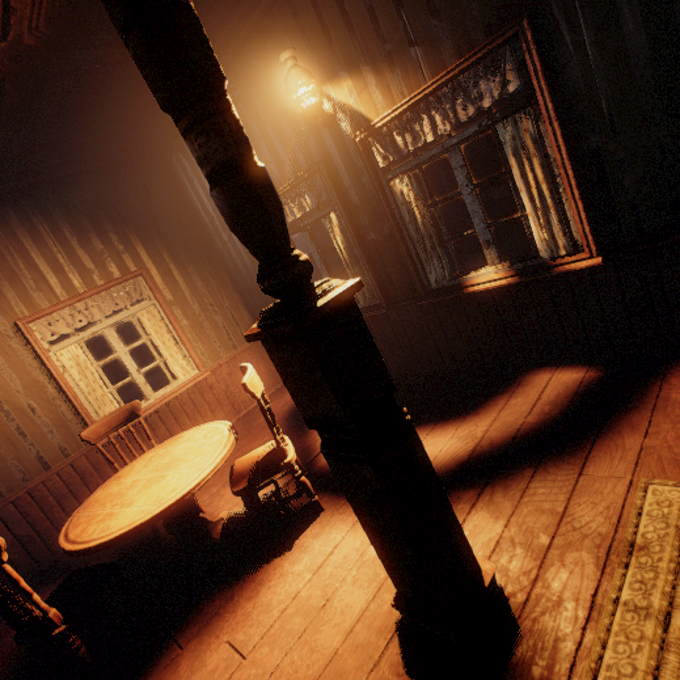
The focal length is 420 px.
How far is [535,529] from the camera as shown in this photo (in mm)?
2234

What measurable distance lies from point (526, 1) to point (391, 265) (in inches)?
86.7

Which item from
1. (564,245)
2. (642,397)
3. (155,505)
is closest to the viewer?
(155,505)

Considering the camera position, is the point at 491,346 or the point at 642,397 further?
the point at 491,346

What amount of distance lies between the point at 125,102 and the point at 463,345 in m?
4.36

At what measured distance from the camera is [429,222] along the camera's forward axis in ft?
12.3

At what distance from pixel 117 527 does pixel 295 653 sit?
132 centimetres

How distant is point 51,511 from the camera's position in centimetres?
448

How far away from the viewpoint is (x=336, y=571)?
256 cm

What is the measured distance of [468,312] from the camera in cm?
396

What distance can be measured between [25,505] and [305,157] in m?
4.71

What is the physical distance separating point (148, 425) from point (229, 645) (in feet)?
11.3

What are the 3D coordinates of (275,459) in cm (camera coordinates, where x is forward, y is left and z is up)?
(313, 49, -90)

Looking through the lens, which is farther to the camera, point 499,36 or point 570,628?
point 499,36

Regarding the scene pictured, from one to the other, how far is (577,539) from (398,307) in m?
2.77

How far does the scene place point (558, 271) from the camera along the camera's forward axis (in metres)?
3.18

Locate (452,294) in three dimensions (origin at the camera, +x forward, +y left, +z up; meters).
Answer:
(3.85, -1.02, 0.41)

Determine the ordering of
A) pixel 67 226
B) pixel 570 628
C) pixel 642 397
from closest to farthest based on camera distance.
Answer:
pixel 570 628 → pixel 642 397 → pixel 67 226

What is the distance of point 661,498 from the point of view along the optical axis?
207 centimetres

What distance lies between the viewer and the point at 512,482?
2609 millimetres

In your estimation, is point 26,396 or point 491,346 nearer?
point 491,346

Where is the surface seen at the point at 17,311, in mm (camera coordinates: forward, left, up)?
(4522, 3571, 318)

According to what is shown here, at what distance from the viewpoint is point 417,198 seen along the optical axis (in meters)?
3.71
